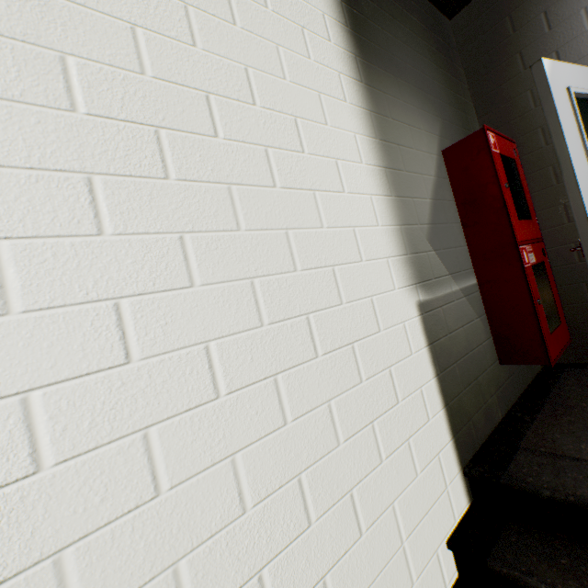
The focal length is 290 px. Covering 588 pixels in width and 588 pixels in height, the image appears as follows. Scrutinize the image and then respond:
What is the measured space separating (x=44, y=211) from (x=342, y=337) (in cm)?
101

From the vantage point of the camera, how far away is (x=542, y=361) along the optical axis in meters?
1.89

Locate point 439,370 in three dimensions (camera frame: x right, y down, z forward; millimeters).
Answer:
(790, 416, 1596)

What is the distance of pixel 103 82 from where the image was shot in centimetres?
82

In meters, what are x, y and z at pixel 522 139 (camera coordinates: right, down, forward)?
(1.98, -1.35, 2.55)

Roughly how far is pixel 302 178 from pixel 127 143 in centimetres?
65

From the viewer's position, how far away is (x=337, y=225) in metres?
1.31

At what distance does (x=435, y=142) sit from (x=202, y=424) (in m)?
2.32

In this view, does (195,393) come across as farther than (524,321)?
No

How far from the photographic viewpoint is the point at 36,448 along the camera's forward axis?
612mm

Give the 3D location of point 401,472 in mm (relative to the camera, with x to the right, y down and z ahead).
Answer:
(466, 771, 1269)

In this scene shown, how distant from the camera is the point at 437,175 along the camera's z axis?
2.03 m

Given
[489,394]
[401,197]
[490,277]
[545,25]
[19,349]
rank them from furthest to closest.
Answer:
[545,25], [490,277], [489,394], [401,197], [19,349]

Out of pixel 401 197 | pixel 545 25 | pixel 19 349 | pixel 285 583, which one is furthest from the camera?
pixel 545 25

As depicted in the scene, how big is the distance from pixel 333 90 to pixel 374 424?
62.5 inches

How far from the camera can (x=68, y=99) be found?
0.76 metres

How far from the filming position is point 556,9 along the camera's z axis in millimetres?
2273

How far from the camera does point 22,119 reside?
699 millimetres

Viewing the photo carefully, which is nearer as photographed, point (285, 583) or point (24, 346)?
point (24, 346)

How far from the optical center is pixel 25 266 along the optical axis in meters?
0.65

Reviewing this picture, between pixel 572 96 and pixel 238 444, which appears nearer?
pixel 238 444

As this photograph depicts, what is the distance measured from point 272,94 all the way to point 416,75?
1.53 metres

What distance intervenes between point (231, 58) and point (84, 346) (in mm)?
1136
